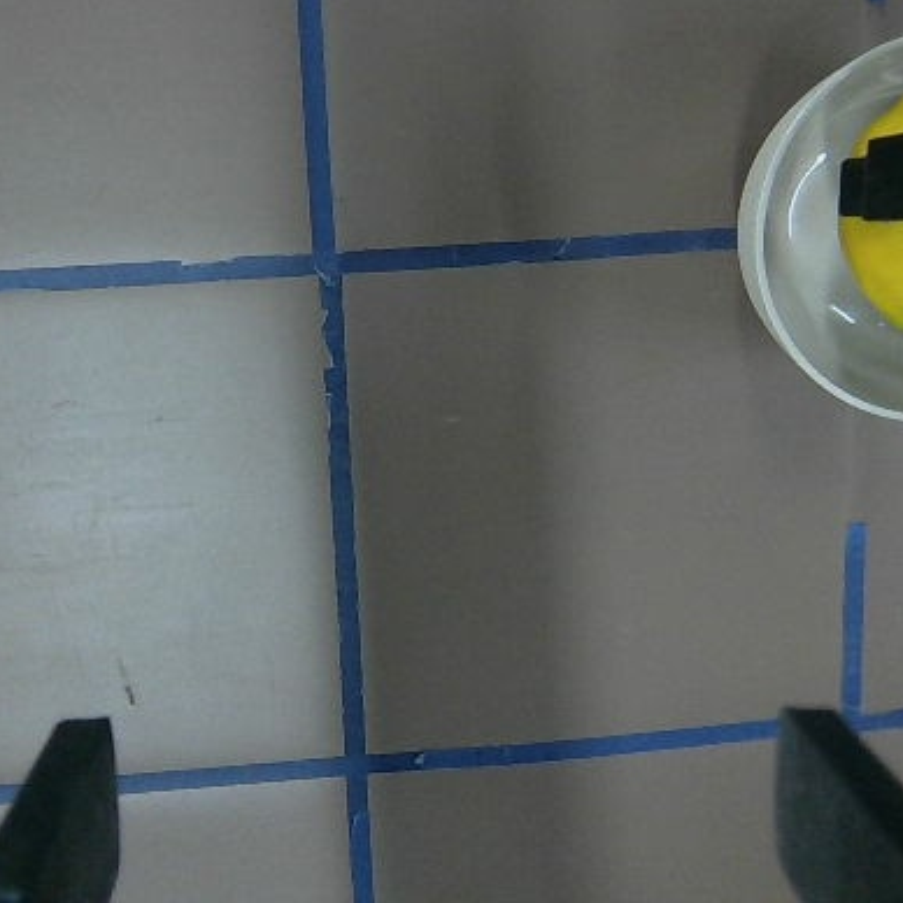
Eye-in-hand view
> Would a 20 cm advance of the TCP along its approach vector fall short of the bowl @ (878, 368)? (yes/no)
yes
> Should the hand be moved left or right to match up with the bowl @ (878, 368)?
right
